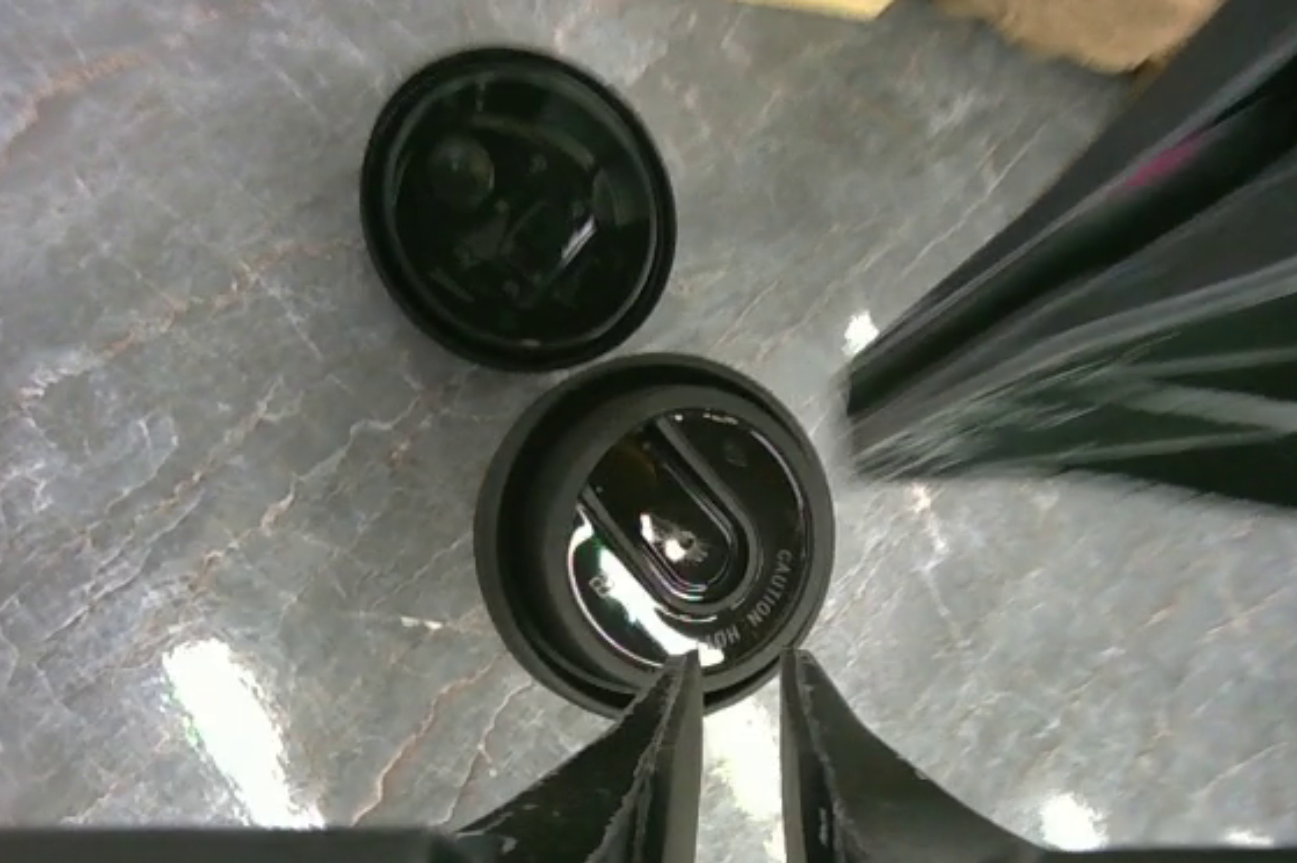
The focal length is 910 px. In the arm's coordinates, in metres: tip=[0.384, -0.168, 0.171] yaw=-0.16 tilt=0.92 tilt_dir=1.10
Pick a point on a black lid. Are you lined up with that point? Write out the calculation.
Black lid: pixel (516, 196)
Where the gripper would land if it went straight down: (641, 638)
Offset right in the image ≈ -0.014 m
Offset up in the image ≈ 0.126 m
Image right, in the arm's axes = (cos(yaw), sin(yaw)) = (cos(-0.16), sin(-0.16)) = (0.987, -0.159)
Image up, in the arm's axes = (-sin(yaw), cos(yaw)) = (0.159, 0.987)
Move = offset right × image right + offset up × image up = -0.014 × (0.987, -0.159) + 0.126 × (0.159, 0.987) = (0.006, 0.127) m
Goal = tip + move = (0.384, -0.168) + (0.006, 0.127) = (0.390, -0.041) m
Distance to move = √(0.006² + 0.127²) = 0.127 m
Lined up (within 0.02 m)? 0.127 ≥ 0.02, so no
